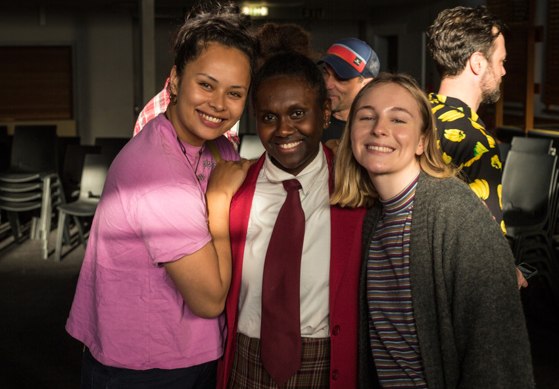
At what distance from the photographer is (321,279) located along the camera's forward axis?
139 cm

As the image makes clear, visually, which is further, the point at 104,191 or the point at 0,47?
the point at 0,47

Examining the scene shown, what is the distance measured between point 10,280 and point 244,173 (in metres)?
4.45

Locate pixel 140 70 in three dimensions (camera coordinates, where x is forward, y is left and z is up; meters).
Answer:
(6.73, 1.66, 1.48)

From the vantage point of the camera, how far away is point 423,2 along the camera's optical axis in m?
10.5

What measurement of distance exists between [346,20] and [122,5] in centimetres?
484

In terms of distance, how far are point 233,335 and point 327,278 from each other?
0.93 ft

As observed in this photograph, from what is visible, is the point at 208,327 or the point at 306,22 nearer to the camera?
the point at 208,327

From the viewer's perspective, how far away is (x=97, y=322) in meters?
1.40

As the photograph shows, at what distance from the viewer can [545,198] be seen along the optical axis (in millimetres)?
4500

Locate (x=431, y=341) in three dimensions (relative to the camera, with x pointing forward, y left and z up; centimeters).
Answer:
(124, -34, -32)

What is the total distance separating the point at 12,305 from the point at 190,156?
12.5ft

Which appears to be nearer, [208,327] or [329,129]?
[208,327]

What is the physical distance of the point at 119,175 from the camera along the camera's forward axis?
4.34 feet

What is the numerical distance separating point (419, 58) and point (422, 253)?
9.97 metres

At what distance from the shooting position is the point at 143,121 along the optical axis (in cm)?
189

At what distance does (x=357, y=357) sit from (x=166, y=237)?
55 centimetres

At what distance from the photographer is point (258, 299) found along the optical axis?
1.44 m

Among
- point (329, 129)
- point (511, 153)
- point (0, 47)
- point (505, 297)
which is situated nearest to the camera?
point (505, 297)

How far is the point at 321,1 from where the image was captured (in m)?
10.8

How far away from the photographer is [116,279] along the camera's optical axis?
1.36 m

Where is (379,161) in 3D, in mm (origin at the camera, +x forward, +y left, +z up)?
(1323, -235, 77)

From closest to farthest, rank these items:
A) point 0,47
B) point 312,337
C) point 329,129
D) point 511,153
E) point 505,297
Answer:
point 505,297
point 312,337
point 329,129
point 511,153
point 0,47
